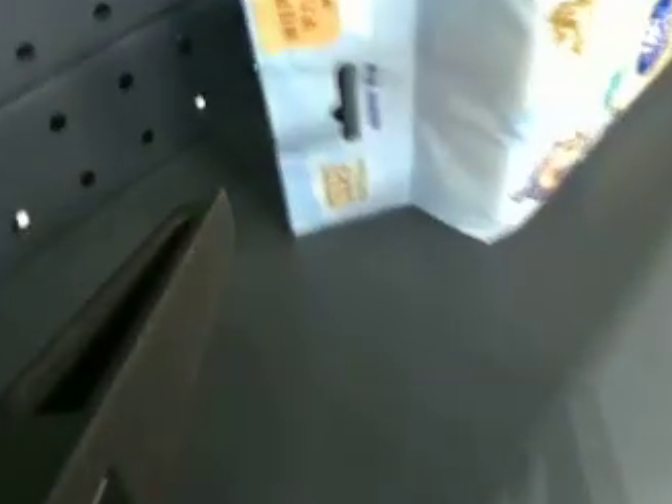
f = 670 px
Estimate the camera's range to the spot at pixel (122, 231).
25.0 centimeters
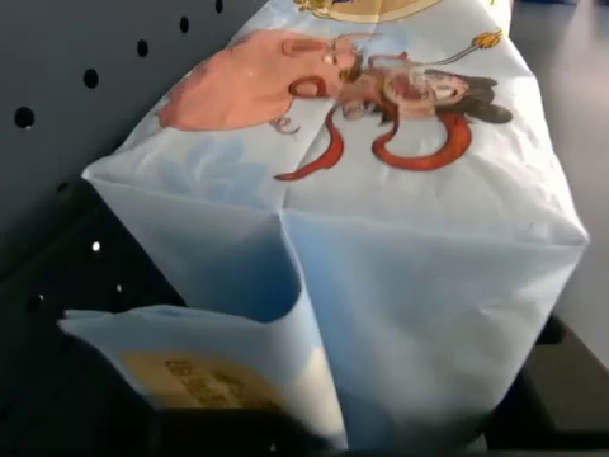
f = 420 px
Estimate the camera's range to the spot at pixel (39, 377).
13.5 centimeters
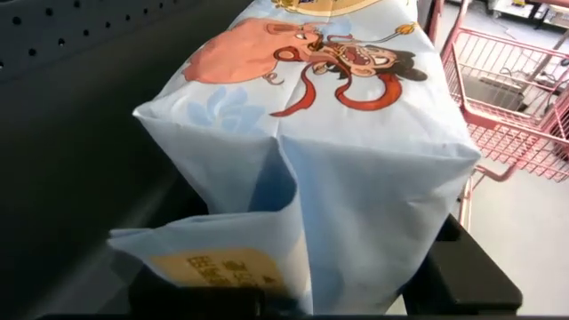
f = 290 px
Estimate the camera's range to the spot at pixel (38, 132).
20.2 centimeters
